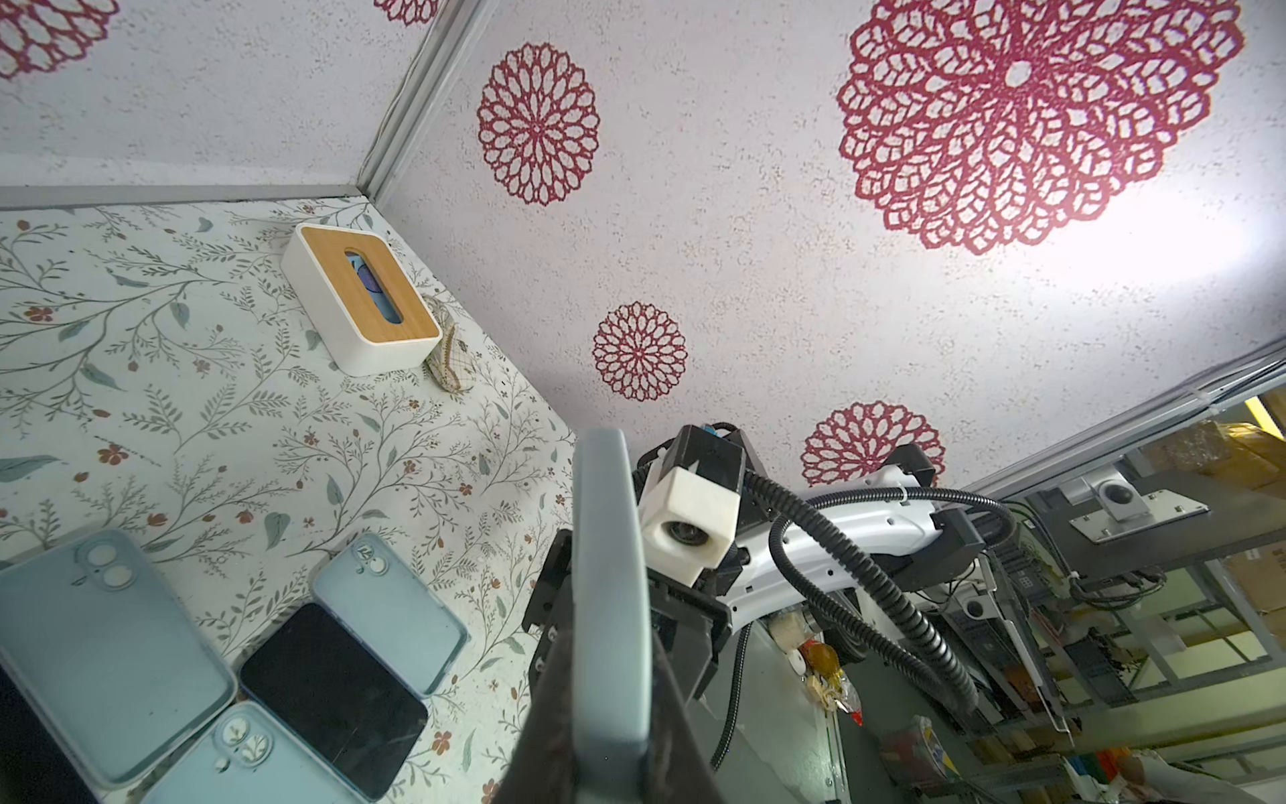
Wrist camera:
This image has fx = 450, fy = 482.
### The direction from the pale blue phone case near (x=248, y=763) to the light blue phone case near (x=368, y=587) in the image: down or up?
up

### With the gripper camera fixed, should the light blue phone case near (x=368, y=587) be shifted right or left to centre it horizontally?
right

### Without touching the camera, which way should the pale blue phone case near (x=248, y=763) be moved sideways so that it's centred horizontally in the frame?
right

